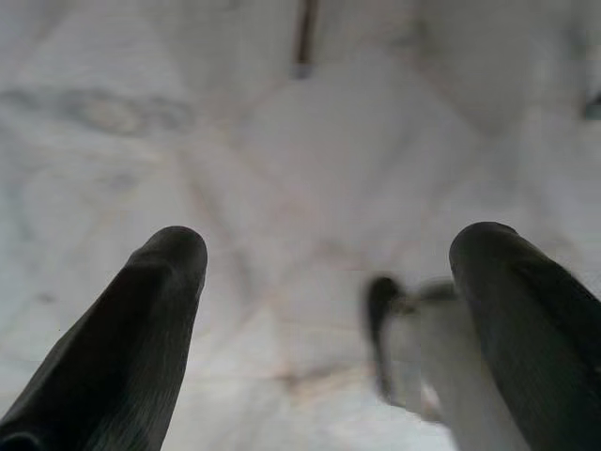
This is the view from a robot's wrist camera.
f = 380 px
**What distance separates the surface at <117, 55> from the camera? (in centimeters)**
72.5 centimeters

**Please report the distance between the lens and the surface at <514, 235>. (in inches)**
3.5 inches

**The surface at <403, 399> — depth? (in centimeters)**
28.2 centimeters

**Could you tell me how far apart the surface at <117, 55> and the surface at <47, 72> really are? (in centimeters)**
17.2 centimeters

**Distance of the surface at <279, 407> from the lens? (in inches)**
23.6 inches

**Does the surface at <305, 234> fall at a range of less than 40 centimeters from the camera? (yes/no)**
No

